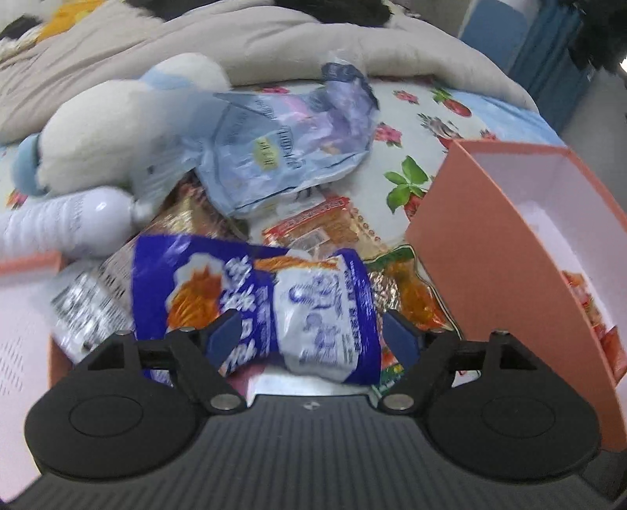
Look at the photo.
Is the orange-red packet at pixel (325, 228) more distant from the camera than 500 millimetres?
no
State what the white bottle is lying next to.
The white bottle is lying next to the plush toy.
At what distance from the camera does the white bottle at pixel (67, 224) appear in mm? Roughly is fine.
171
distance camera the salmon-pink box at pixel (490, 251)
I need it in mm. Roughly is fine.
191
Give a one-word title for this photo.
Clutter
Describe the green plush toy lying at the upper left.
It's white and light blue, not green.
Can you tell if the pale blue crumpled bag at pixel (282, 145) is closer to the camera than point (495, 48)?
yes
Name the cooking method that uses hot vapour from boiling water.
Steaming
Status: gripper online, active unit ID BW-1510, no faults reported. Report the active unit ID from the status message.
BW-1510
